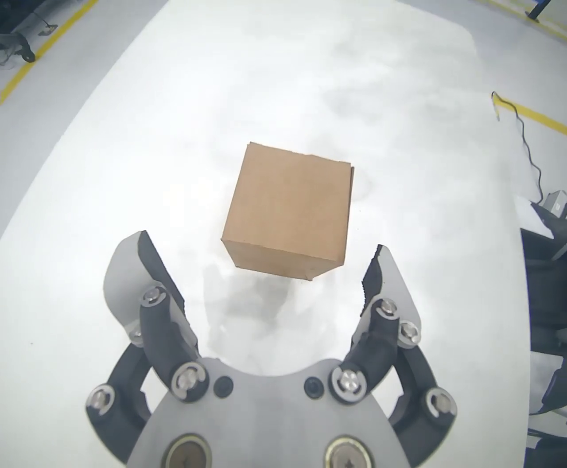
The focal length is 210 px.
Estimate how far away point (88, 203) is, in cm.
21.9
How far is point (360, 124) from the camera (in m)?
0.28
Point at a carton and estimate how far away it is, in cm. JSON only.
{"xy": [287, 212], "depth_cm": 14.2}
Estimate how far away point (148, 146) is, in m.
0.25
